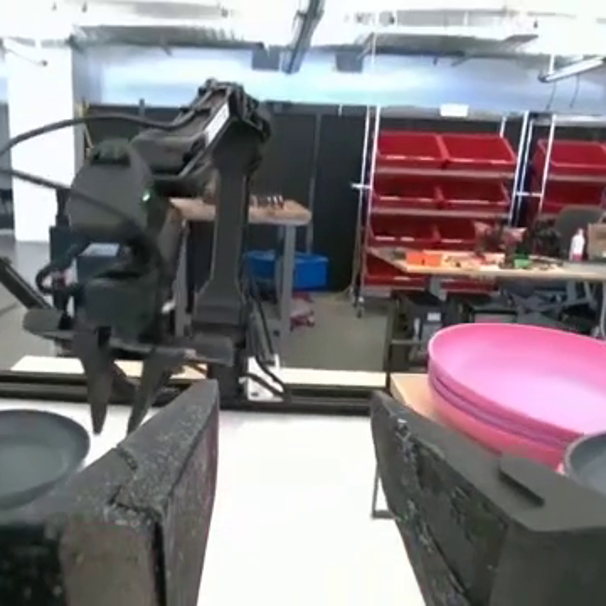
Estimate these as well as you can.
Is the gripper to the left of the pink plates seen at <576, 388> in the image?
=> Yes.
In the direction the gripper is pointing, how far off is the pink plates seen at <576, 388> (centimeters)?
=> Still 29.5 cm.
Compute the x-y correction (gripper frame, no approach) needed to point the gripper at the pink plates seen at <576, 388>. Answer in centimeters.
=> Shift 26.7 cm to the right and 16.1 cm down.
